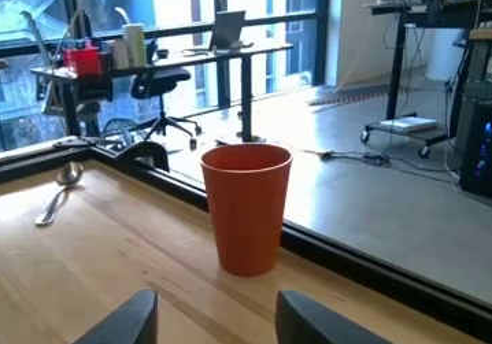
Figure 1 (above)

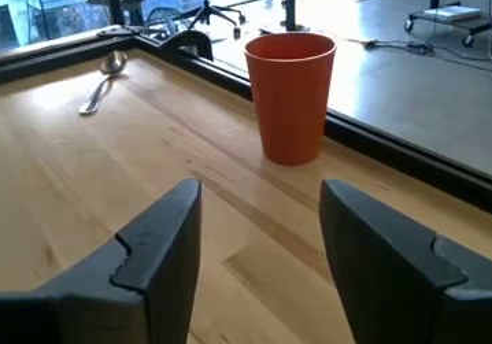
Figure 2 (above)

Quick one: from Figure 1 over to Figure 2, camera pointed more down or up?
down
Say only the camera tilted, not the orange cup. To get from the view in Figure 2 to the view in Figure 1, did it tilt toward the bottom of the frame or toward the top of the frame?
toward the top of the frame
